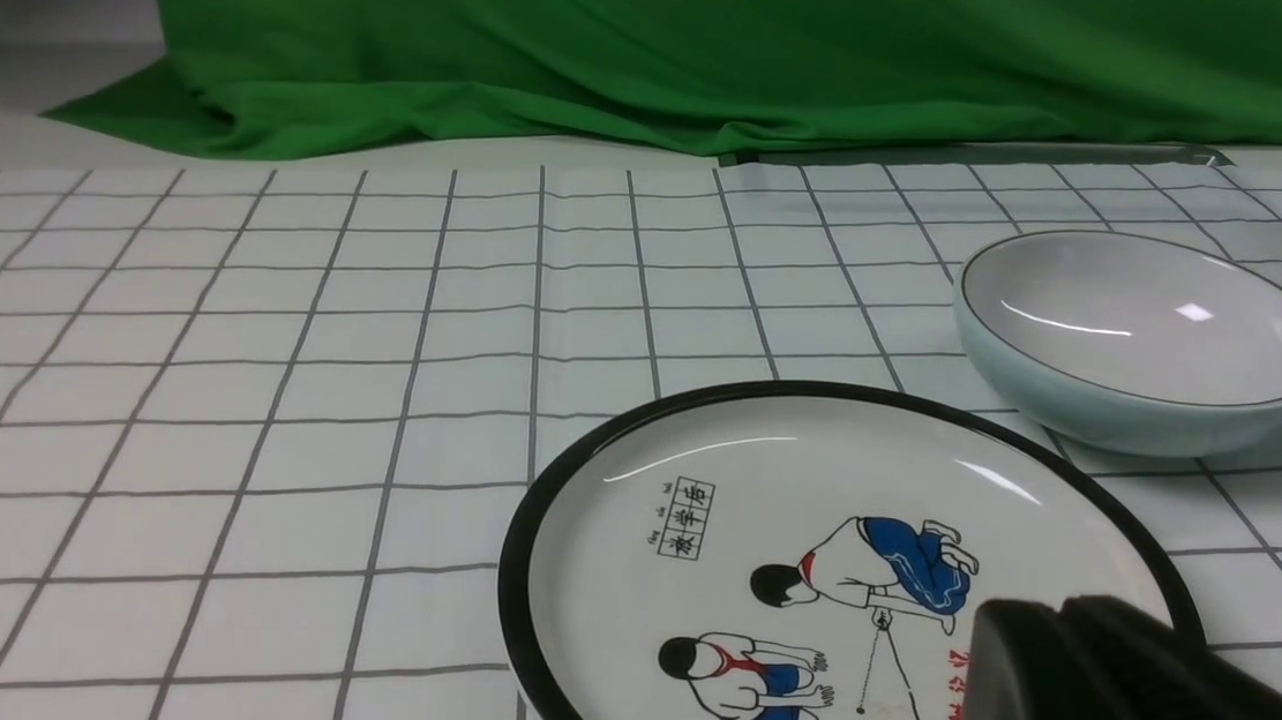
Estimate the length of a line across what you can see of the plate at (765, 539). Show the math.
Physical size ≈ 18.7 cm
Edges: (499, 598), (1190, 598)
Apparent size = 1190 - 499 = 691 px
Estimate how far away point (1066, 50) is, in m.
0.594
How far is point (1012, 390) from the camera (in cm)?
36.0
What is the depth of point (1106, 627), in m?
0.106
